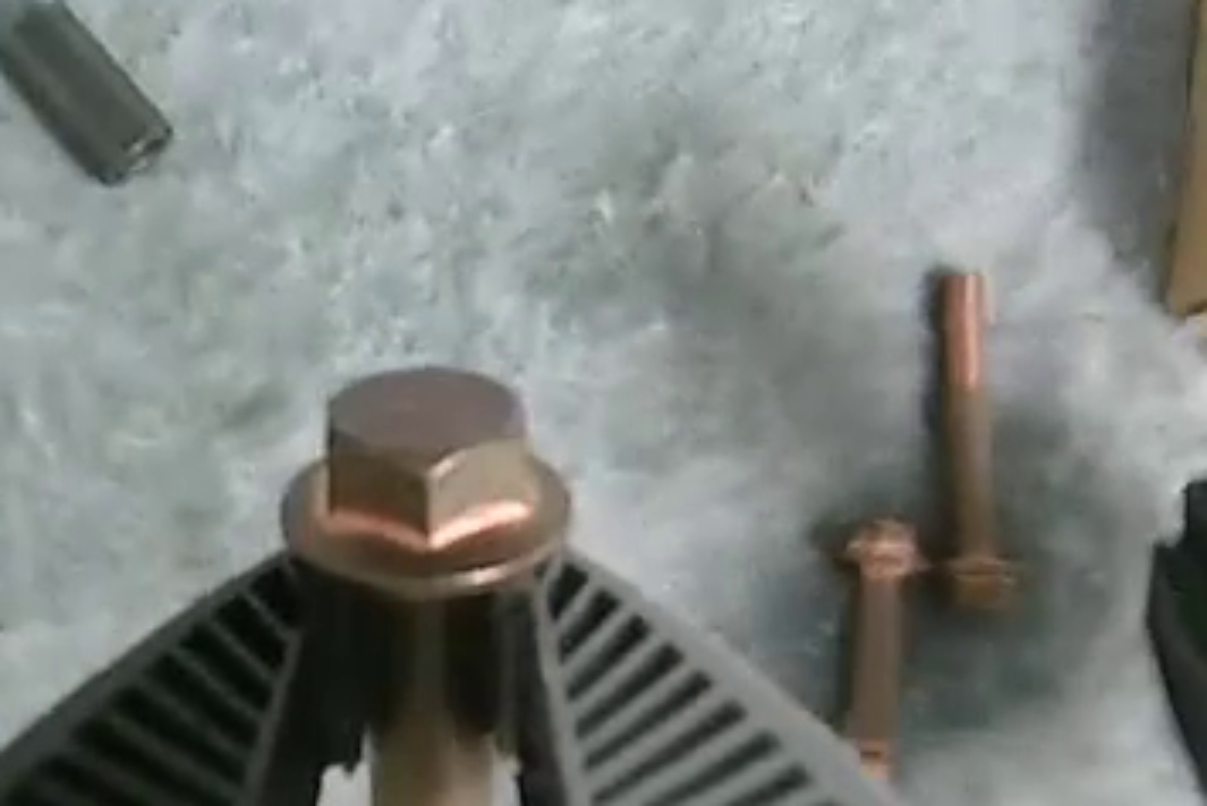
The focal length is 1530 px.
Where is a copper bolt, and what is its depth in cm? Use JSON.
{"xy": [980, 583], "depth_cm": 31.7}
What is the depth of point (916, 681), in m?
0.314
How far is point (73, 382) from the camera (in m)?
0.295
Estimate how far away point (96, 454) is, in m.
0.293
